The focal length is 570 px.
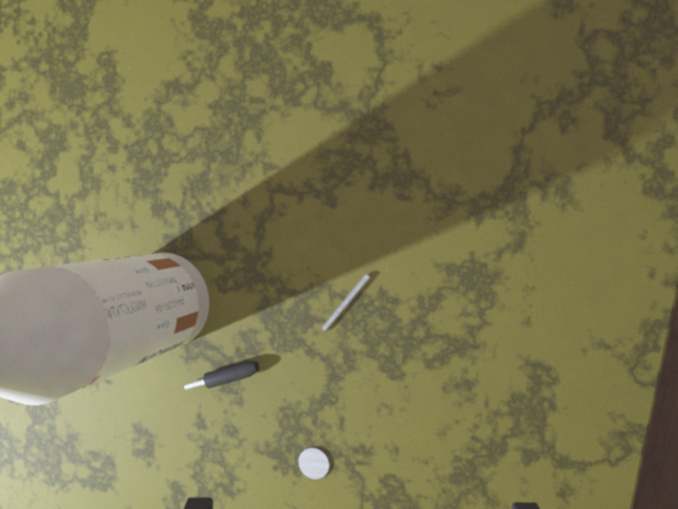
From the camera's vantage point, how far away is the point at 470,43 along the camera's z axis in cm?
33.5

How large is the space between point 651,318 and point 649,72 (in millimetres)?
137

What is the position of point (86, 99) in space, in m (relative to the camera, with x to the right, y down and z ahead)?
(-0.180, -0.110, 0.403)

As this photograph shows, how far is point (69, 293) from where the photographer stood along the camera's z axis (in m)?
0.271

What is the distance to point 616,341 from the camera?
1.070 feet

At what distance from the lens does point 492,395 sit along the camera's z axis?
34.6 cm

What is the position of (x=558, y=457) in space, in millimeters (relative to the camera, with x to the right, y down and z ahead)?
(132, 121, 339)

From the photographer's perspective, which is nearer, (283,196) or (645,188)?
(645,188)

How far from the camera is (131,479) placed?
16.37 inches

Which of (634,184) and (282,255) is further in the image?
(282,255)

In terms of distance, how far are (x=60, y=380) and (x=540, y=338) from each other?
26.1 centimetres

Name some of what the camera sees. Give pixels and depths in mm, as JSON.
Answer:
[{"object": "plug", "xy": [226, 375], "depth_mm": 378}, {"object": "coin", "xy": [314, 463], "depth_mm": 376}, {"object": "bottle", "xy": [93, 321], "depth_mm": 277}]

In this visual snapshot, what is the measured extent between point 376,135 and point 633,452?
0.241m

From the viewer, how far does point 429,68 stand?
0.342 m

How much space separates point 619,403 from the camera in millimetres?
328

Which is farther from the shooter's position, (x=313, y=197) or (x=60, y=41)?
(x=60, y=41)

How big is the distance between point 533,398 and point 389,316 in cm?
9.9

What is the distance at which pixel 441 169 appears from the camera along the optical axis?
1.129 feet
